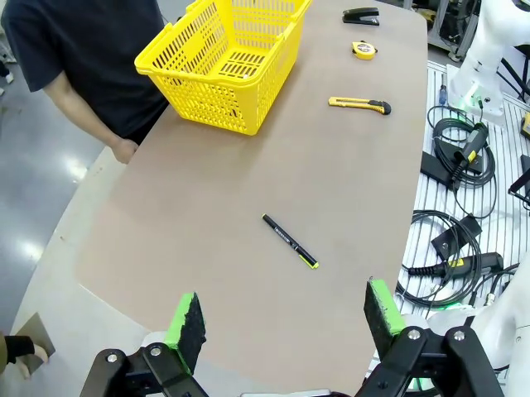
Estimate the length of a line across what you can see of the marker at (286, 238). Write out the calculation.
Physical size ≈ 13.3 cm
Endpoints: (262, 216), (317, 267)
Size in the image = √((317 − 262)² + (267 − 216)²) = 75 px
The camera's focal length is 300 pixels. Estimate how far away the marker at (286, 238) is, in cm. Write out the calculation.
Distance = focal length × physical size / size in the image = 300 × 13.3 / 75 = 53.2 cm
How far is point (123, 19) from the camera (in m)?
0.598
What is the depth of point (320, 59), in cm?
71.9
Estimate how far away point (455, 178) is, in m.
0.669
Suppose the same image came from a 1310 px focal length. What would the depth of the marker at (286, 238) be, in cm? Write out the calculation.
Distance = focal length × physical size / size in the image = 1310 × 13.3 / 75 = 232.3 cm
